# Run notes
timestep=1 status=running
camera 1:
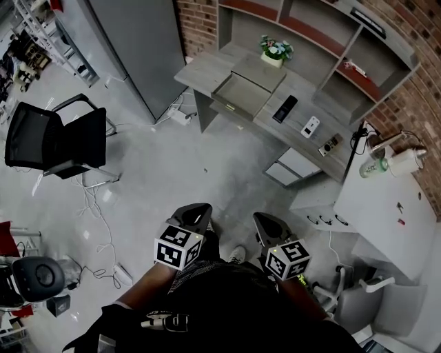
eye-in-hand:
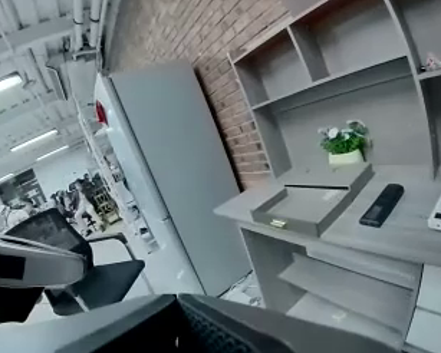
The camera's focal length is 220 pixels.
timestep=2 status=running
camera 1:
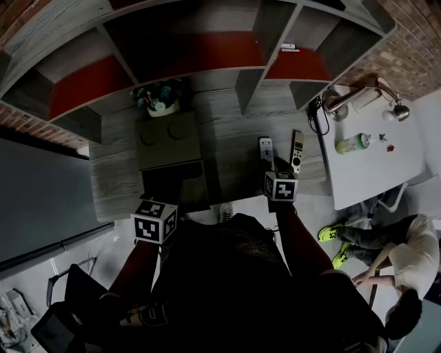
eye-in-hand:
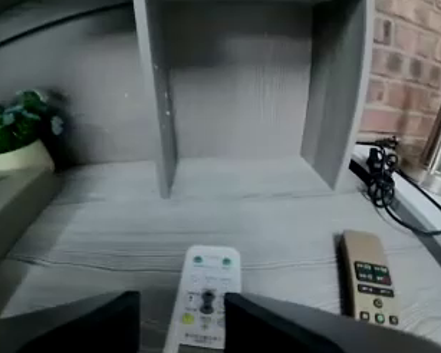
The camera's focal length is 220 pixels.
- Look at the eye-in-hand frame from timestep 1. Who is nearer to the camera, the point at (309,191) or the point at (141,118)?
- Pretty sure it's the point at (309,191).
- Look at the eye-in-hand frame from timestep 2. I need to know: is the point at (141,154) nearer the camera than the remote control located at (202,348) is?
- No.
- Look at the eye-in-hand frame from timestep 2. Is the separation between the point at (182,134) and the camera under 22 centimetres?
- No.
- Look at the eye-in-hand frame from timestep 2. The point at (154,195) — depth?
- It's 30.1 centimetres away.
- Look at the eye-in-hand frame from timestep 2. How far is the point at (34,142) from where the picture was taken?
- The depth is 31.0 centimetres.
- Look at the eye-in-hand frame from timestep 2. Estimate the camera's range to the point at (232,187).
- Somewhere near 32.5 centimetres.
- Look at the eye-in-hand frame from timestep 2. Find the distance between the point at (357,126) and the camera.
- 27.3 centimetres, roughly.
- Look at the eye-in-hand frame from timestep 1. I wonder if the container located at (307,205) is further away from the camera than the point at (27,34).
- No.
